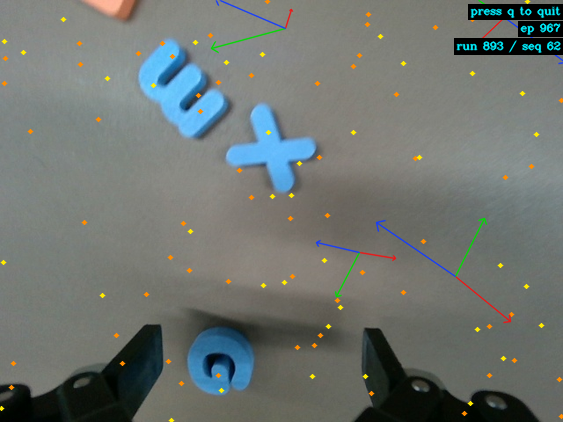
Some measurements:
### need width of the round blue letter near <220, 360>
3.2 cm

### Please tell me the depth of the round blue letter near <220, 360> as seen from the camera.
16.6 cm

